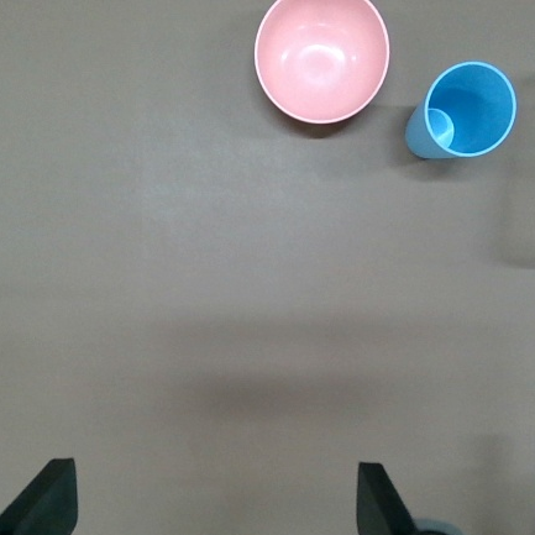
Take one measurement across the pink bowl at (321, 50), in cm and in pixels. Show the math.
Physical span ≈ 13.2 cm
Opposite edges: (256, 61), (387, 61)
Span in pixels = 387 − 256 = 131 px
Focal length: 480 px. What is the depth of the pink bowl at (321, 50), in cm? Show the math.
Distance = focal length × physical span ÷ span in pixels = 480 × 13.2 ÷ 131 = 48.4 cm
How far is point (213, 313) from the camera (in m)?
0.565
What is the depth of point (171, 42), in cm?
52.5
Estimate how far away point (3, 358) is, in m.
0.577
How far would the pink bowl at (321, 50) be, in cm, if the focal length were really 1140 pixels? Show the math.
Distance = focal length × physical span ÷ span in pixels = 1140 × 13.2 ÷ 131 = 114.9 cm
